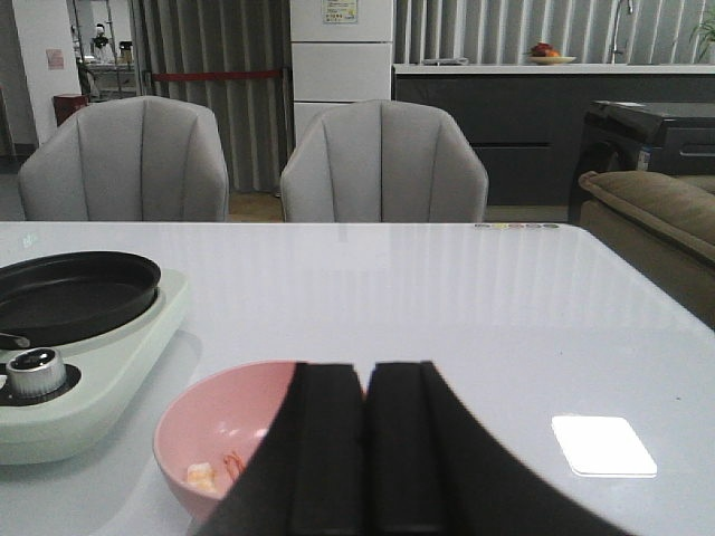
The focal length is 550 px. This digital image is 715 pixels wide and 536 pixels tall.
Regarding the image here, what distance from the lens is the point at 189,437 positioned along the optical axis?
1.165ft

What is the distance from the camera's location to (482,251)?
79.1 cm

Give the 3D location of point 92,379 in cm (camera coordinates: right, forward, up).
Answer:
(-17.9, 37.9, -8.5)

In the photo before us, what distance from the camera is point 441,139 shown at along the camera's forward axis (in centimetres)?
127.8

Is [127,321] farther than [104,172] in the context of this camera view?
No

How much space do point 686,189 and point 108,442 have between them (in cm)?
146.2

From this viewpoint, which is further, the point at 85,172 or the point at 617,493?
the point at 85,172

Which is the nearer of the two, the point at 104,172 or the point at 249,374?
the point at 249,374

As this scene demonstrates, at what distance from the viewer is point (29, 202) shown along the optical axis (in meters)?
1.27

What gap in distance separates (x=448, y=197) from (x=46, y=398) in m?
1.03

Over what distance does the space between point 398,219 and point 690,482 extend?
39.88 inches

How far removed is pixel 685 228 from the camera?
1267 millimetres

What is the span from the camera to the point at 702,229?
1221mm

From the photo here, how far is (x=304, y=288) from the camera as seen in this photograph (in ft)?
2.17

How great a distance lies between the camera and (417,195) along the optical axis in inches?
52.12

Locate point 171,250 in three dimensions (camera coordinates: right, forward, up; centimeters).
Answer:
(-25.8, 78.0, 0.6)

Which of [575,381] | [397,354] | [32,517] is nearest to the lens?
[32,517]

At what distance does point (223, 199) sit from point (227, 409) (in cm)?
93.7

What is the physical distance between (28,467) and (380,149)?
3.557 ft

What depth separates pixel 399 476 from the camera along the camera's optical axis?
8.3 cm

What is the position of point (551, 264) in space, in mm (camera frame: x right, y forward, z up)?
(268, 750, -12)

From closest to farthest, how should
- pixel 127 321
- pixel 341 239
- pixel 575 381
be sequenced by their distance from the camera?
pixel 127 321 → pixel 575 381 → pixel 341 239

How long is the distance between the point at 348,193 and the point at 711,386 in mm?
946
